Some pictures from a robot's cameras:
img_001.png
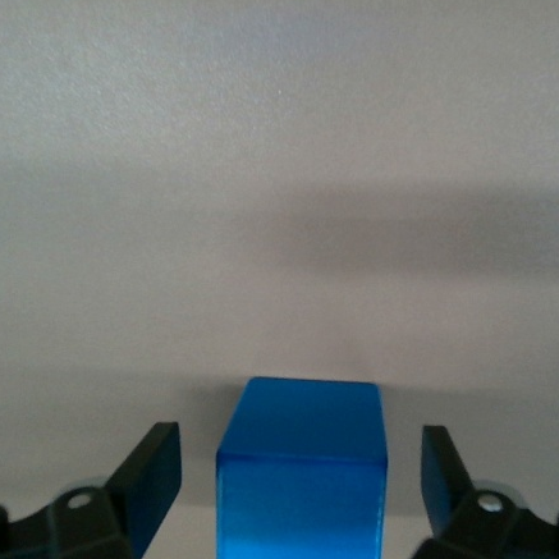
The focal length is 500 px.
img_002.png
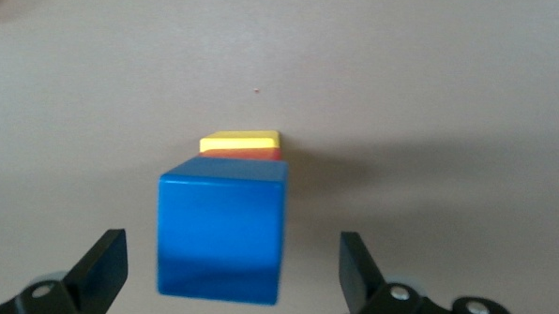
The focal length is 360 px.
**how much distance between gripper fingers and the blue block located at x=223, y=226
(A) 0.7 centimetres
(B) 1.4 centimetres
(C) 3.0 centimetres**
(C)

